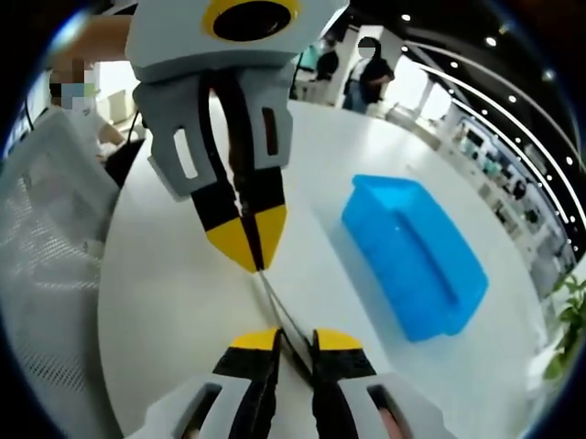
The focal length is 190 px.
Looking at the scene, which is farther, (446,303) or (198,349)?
(446,303)

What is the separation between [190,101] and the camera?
0.199 ft

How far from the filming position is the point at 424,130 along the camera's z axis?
2064mm

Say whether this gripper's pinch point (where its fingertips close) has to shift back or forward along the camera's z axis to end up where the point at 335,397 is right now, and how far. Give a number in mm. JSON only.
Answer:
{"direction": "back", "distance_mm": 80}

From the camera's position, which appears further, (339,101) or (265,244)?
(339,101)

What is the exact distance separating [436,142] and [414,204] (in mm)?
2868

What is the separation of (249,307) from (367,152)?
1.283 feet

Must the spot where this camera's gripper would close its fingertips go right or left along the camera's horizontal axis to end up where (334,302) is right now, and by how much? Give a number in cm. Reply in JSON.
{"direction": "right", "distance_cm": 2.8}

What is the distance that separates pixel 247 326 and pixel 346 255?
0.11 metres

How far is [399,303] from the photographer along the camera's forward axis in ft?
0.47

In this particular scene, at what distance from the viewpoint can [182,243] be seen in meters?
0.15

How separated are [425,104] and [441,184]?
197.41 inches

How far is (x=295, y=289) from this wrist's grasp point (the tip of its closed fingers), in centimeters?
2.9

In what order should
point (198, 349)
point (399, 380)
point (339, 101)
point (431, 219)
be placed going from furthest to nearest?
point (339, 101)
point (431, 219)
point (198, 349)
point (399, 380)

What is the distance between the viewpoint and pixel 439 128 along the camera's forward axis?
299.7cm

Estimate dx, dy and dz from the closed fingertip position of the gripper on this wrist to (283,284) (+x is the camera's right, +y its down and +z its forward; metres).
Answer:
(-0.014, -0.022, 0.023)

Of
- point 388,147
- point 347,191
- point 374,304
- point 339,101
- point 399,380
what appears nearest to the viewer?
point 399,380

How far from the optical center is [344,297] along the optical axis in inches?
5.96

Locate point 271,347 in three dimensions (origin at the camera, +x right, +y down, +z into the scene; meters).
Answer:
(-0.011, 0.053, 0.079)

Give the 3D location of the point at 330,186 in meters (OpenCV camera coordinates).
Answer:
(0.046, -0.064, 0.251)

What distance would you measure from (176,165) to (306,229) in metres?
0.14

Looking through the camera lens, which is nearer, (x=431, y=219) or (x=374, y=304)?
(x=374, y=304)

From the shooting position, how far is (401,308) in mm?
141

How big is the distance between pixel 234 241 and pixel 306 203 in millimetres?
123

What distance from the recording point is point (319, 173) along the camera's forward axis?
265 mm

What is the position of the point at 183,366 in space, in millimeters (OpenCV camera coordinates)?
(-74, 88, 90)

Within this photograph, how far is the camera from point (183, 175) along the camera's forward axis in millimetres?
80
